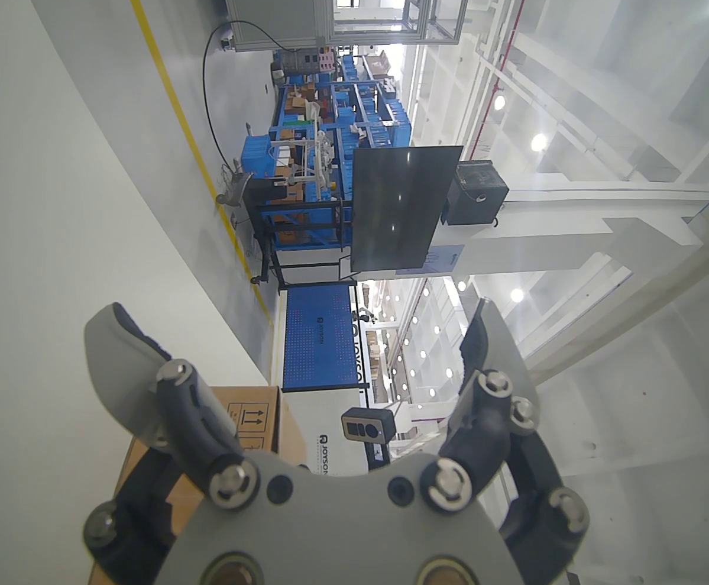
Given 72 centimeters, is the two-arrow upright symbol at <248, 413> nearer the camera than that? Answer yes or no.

yes

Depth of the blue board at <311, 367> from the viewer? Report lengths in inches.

The depth is 132.7 inches.

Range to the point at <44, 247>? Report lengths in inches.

That's 7.9 inches.

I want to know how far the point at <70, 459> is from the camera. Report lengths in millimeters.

Roughly 218 millimeters from the viewpoint.

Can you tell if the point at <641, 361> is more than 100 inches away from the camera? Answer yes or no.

yes

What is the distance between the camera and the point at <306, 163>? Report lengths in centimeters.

289.1 centimeters.

